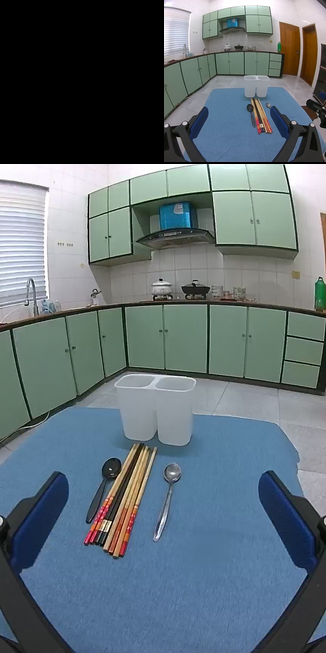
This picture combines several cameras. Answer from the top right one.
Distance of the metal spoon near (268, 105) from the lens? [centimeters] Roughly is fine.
Depth: 38 centimeters.
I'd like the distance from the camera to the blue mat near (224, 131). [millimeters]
Around 251 millimeters.
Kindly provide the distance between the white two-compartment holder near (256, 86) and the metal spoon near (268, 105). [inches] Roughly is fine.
About 5 inches, straight-line.
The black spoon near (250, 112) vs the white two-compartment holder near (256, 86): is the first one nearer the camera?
Yes.
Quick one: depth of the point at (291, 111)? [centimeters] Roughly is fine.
About 35 centimeters.
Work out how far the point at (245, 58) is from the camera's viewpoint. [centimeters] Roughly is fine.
Around 214 centimeters.
